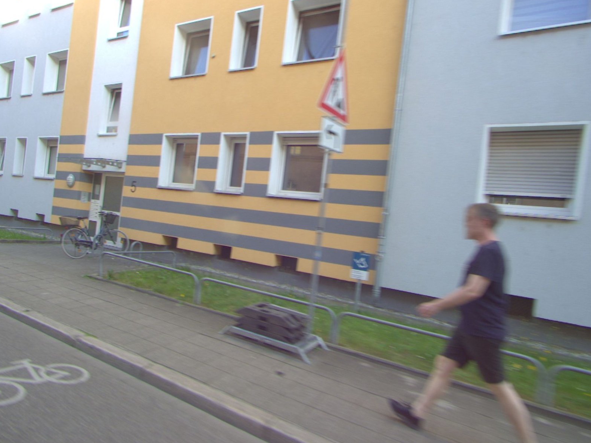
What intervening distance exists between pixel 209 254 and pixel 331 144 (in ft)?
17.5

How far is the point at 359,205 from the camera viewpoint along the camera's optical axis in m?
7.10

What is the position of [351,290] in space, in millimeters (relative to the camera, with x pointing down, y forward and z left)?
(1283, 7164, -1072)

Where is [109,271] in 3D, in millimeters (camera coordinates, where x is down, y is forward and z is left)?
(987, 7237, 3781)

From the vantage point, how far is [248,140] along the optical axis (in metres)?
8.32

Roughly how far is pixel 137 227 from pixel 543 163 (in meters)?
8.98

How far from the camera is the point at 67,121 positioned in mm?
11444

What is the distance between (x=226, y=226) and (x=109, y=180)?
5043mm

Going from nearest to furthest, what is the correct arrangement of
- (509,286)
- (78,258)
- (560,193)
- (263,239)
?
(509,286), (560,193), (263,239), (78,258)

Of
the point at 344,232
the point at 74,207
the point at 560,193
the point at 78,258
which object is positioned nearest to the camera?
the point at 560,193

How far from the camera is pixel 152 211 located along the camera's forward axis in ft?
31.3

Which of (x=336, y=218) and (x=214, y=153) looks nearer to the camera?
(x=336, y=218)

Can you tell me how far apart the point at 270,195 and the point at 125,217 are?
15.4 ft

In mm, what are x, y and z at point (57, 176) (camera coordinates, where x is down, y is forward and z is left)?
(-1385, 11474, 7661)

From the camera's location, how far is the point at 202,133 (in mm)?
8886

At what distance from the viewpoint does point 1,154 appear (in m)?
14.0

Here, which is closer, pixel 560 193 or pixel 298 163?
pixel 560 193

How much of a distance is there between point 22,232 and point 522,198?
1453cm

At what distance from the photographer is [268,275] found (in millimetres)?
8035

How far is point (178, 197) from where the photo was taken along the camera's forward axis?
9144 mm

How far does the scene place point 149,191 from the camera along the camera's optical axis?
9635 mm

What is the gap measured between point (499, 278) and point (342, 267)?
463 centimetres

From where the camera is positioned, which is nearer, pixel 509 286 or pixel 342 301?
pixel 509 286
